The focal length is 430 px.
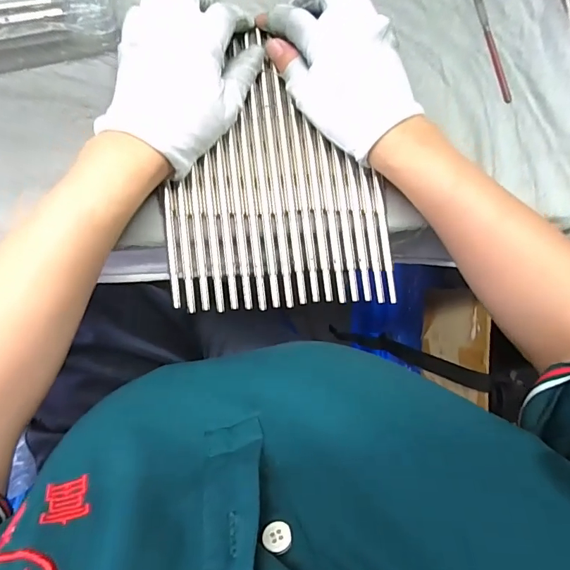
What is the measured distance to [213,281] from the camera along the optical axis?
0.311m

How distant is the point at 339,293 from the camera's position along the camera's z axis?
1.065 ft

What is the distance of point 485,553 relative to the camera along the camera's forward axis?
0.155m

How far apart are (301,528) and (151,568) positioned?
0.176ft

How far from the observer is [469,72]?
1.166 ft

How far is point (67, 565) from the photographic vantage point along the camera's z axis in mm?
155

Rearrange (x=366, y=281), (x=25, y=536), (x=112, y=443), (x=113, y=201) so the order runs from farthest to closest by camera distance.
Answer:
(x=366, y=281) > (x=113, y=201) > (x=112, y=443) > (x=25, y=536)

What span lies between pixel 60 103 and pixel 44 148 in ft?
0.116

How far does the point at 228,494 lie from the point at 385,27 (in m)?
0.318

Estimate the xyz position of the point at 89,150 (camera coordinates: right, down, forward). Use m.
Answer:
(-0.122, -0.084, 0.272)

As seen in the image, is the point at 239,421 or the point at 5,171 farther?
the point at 5,171

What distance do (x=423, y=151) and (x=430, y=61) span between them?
11.5 centimetres

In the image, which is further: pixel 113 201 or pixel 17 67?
pixel 17 67

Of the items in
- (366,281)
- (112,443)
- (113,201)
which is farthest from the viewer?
(366,281)

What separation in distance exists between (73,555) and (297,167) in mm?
268

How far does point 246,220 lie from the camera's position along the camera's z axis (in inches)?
12.53

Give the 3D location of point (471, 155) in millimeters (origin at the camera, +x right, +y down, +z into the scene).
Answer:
(152, -106, 352)

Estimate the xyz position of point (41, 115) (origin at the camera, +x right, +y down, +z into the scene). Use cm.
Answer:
(-17.2, -12.0, 31.0)

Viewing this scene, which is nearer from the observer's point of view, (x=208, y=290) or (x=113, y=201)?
(x=113, y=201)

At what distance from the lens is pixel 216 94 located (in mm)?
290

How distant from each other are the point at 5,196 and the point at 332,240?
231mm

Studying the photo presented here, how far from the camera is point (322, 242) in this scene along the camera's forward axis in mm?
327

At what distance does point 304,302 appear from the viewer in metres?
0.319
